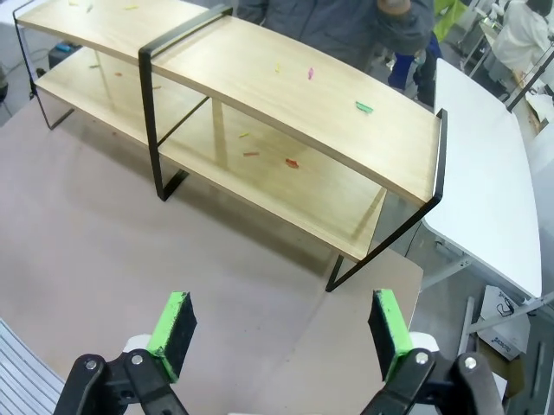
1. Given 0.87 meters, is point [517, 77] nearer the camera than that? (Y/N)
N
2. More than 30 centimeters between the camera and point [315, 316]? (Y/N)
Y
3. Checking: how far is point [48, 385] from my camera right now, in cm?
approximately 40.3 centimeters
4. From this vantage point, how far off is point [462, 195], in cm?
approximately 82.7 centimeters
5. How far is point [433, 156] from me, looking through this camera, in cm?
approximately 38.0 centimeters
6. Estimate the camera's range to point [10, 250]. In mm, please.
approximately 500 millimeters
